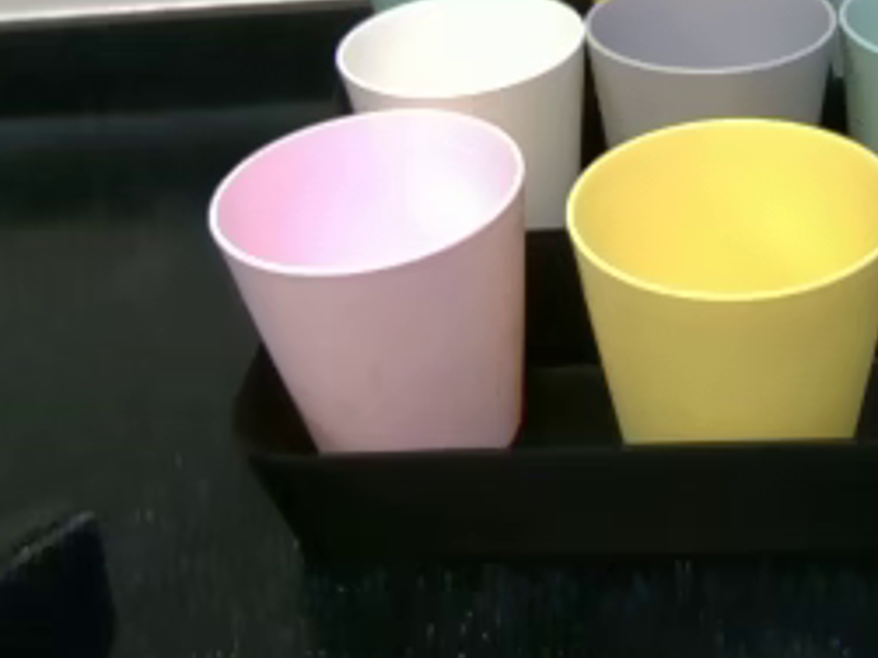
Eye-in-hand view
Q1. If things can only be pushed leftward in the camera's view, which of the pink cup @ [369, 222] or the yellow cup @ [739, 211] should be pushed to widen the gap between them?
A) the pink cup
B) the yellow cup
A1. A

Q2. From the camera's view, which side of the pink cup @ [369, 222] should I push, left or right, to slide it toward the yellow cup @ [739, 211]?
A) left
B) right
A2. A

